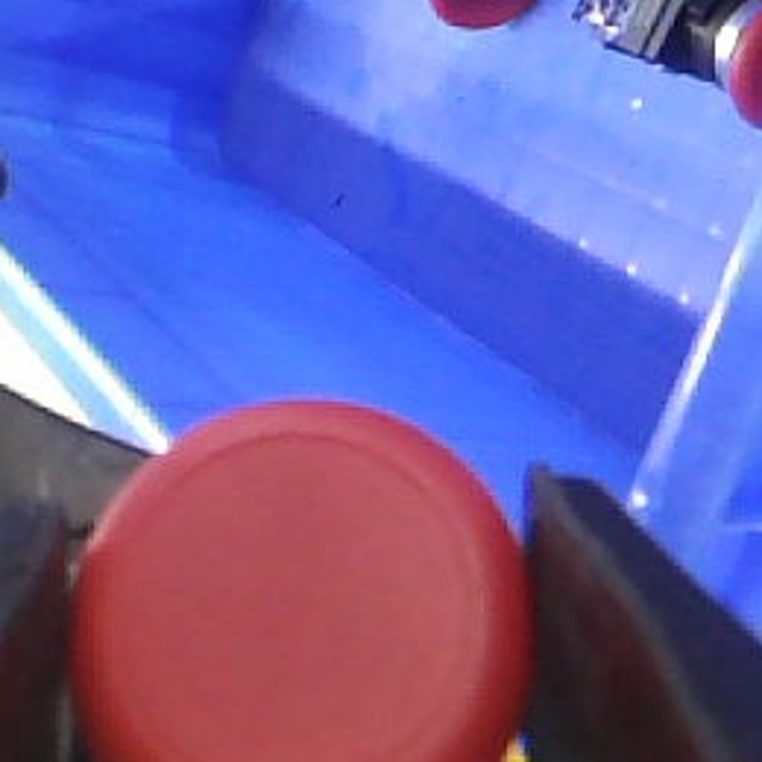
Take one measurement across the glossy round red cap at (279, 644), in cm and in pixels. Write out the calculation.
True size ~ 3.3 cm
Edge pixels: (71, 644), (529, 644)
Apparent size = 529 - 71 = 458 px
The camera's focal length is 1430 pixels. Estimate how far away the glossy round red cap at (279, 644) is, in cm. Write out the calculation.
Depth = focal length * true size / apparent size = 1430 * 3.3 / 458 = 10.3 cm
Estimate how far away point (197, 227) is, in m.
0.471
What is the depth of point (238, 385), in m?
0.347
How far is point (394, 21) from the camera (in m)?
0.502
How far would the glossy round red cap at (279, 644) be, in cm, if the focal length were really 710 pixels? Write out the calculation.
Depth = focal length * true size / apparent size = 710 * 3.3 / 458 = 5.1 cm
